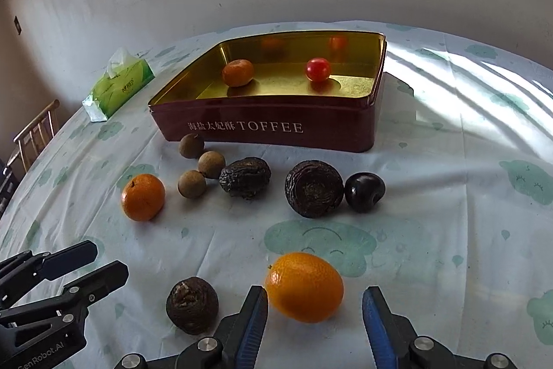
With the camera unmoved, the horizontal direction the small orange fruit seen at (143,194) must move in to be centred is right.
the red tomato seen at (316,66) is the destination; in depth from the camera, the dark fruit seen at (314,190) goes farther
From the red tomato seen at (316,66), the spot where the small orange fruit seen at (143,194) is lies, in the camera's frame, 14.0 cm left, 15.3 cm down and 8.1 cm back.
